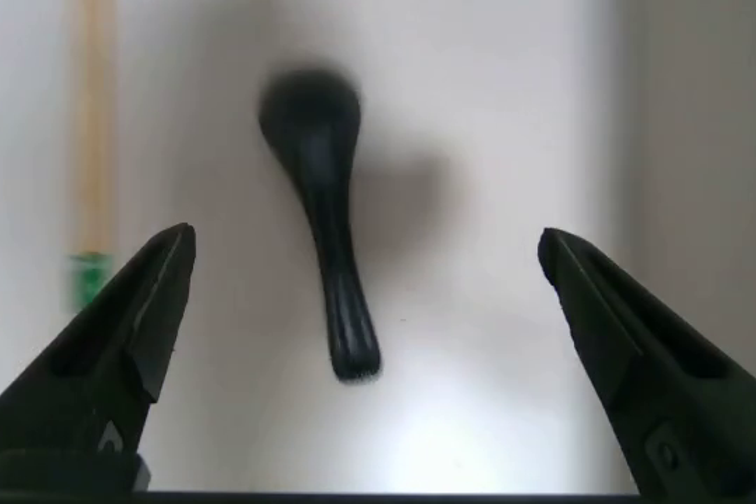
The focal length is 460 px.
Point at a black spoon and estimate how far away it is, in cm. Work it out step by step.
Pixel: (328, 224)
Endpoints: (306, 68), (329, 353)
Size in pixels = √((329 - 306)² + (353 - 68)²) = 286 px
Actual size ≈ 13.8 cm
Depth = focal length × actual size / size in pixels = 460 × 13.8 / 286 = 22.2 cm
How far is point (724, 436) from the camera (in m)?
0.071
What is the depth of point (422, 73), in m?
0.225
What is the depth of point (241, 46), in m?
0.220
